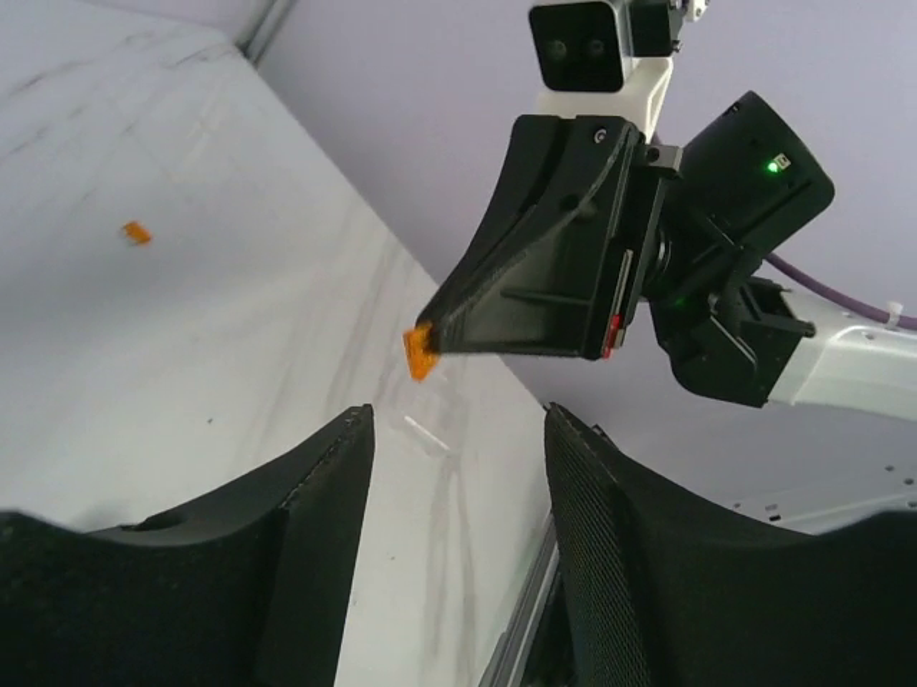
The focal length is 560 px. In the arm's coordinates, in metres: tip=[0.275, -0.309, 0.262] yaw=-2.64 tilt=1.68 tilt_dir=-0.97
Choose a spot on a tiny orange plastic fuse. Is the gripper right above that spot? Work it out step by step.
Tiny orange plastic fuse: at (421, 358)
Spot straight below the gripper: (98, 667)
Error right in the picture ≈ 0.008 m
Error up in the picture ≈ 0.042 m
Picture right, in the arm's axes = (cos(yaw), sin(yaw)) = (cos(-2.64), sin(-2.64)) = (-0.877, -0.481)
Picture up, in the arm's axes = (-sin(yaw), cos(yaw)) = (0.481, -0.877)
Move = error right × picture right + error up × picture up = 0.008 × (-0.877, -0.481) + 0.042 × (0.481, -0.877) = (0.013, -0.041) m
Goal = tip + move = (0.275, -0.309) + (0.013, -0.041) = (0.288, -0.350) m
Length of the move = √(0.013² + (-0.041)²) = 0.043 m
Lined up (within 0.02 m)? 0.043 ≥ 0.02, so no
